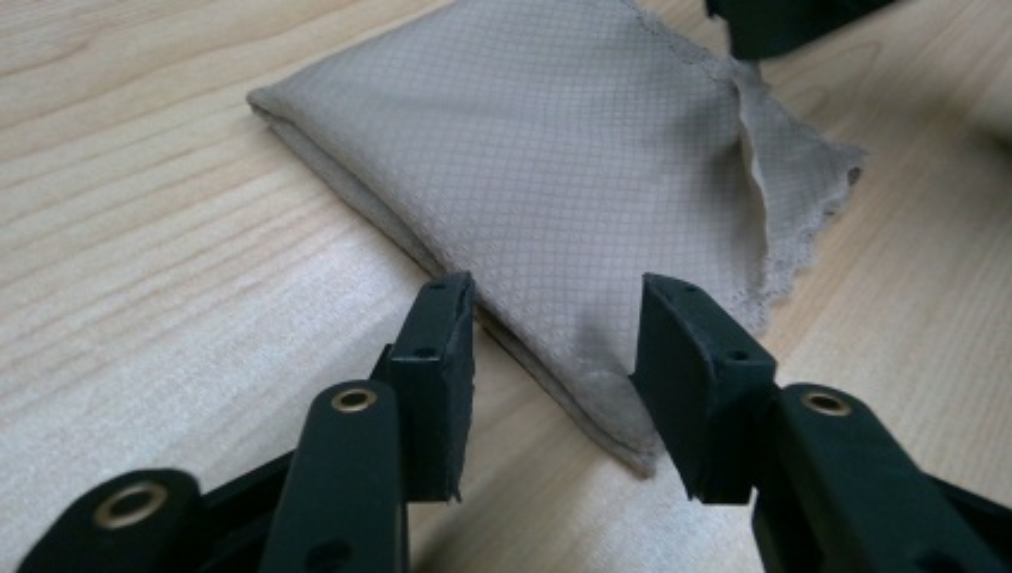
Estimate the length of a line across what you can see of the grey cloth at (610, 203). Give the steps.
Actual span: about 12.1 cm
Endpoints: (393, 33), (762, 323)
Apparent span = sqrt((762 - 393)^2 + (323 - 33)^2) = 469 px
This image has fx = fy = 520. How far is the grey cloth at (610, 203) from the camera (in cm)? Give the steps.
Distance = focal length * actual span / apparent span = 520 * 12.1 / 469 = 13.4 cm
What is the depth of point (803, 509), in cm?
6.0
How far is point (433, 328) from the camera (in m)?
0.08
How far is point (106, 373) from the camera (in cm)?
9.7
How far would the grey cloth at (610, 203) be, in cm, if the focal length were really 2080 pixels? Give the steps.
Distance = focal length * actual span / apparent span = 2080 * 12.1 / 469 = 53.7 cm
